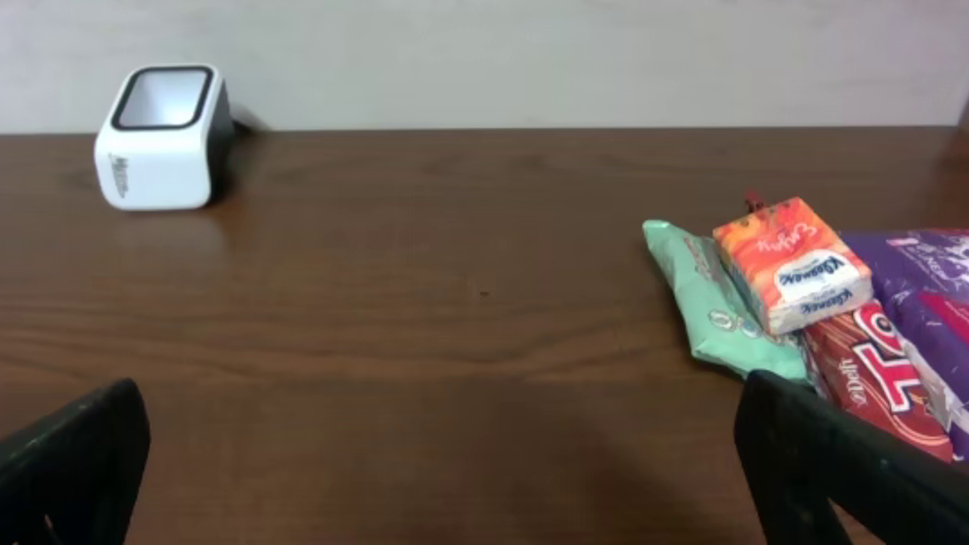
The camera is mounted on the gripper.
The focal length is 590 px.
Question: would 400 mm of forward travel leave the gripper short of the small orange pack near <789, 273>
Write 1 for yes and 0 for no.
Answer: 0

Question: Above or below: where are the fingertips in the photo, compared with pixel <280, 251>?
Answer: below

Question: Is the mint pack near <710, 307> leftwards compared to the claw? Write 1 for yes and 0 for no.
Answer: 0

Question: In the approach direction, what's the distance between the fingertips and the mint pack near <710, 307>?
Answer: ~20.5 cm

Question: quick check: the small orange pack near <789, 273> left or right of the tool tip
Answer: right

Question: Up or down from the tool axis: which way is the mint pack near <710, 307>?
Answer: down

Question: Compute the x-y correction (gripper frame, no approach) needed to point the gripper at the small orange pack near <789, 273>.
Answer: 18.9 cm right and 8.5 cm down

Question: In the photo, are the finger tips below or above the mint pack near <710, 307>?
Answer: below

